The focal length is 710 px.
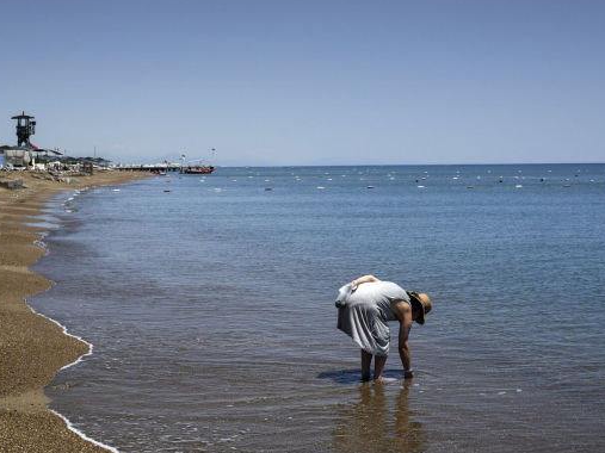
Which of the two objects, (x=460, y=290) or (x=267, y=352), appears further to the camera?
(x=460, y=290)

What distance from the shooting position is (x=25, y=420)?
23.8 feet

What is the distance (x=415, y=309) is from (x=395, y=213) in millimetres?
40390

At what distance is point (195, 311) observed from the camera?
1380 cm

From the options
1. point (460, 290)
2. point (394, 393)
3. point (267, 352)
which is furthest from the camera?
point (460, 290)

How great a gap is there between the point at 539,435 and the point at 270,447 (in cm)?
291

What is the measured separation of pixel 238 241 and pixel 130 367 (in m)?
19.1

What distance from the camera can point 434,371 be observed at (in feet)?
33.0

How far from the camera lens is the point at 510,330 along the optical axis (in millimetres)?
12911

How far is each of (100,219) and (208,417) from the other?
31656 mm

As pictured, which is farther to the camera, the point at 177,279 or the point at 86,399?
the point at 177,279

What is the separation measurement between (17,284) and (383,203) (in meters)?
51.0

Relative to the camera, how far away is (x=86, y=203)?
2106 inches

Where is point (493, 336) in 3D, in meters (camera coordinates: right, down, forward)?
(3.25, 1.88, 12.37)

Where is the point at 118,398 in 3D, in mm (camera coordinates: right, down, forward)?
(-2195, 2059, 8353)

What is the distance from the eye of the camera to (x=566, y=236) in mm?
32947

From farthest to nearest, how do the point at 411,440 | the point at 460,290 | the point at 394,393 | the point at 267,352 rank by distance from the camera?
the point at 460,290 → the point at 267,352 → the point at 394,393 → the point at 411,440

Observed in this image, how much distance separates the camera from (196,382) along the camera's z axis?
9151 mm

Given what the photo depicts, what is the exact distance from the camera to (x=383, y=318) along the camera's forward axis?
896 cm

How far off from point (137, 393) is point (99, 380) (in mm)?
765

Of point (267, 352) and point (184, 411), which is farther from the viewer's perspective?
point (267, 352)

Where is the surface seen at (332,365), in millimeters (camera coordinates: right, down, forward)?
(416, 1974, 10132)

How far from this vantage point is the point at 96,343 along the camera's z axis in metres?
11.0
